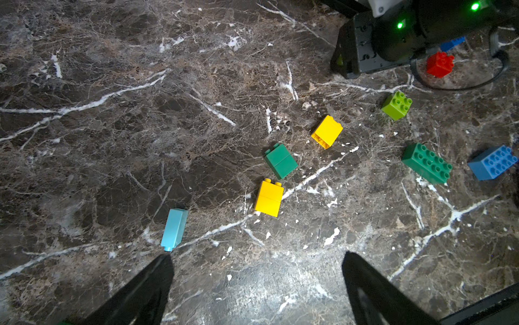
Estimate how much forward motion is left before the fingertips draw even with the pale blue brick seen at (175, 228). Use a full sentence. Depth-wise, along the approach, the pale blue brick seen at (175, 228) lies in front of the fingers by 3.6 inches.
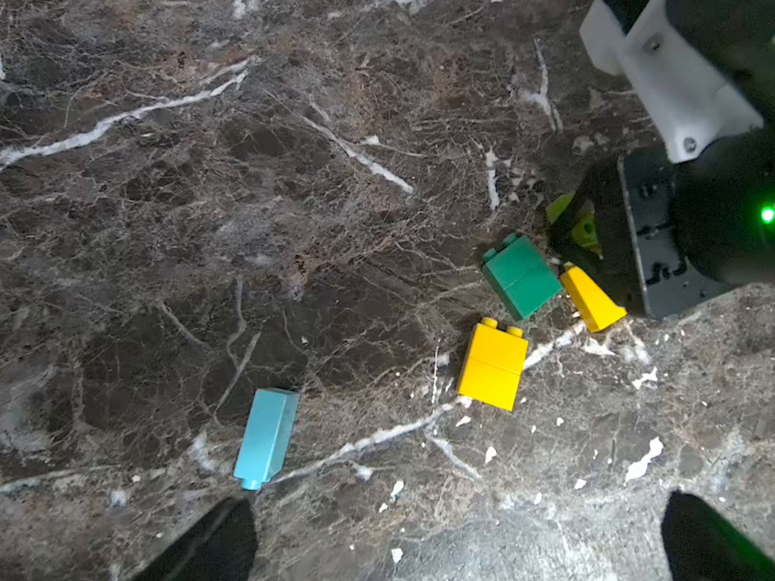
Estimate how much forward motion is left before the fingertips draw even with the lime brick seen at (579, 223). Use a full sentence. Depth-wise, along the approach, the lime brick seen at (579, 223) lies in front of the fingers by 6.8 inches.
